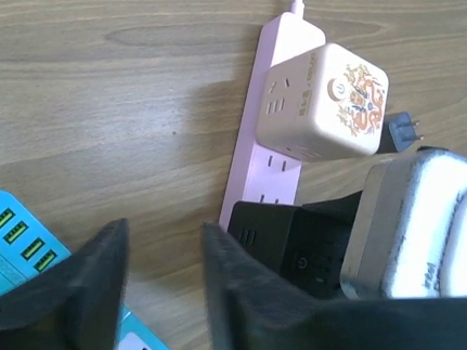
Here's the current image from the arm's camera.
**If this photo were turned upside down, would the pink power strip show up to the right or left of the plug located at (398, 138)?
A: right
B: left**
A: right

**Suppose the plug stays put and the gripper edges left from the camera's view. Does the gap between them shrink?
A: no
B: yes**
A: no

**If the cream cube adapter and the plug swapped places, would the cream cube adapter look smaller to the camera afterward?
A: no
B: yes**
B: yes

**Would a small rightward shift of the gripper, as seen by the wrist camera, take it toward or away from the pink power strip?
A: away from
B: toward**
B: toward

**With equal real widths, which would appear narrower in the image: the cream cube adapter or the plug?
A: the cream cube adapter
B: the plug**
B: the plug

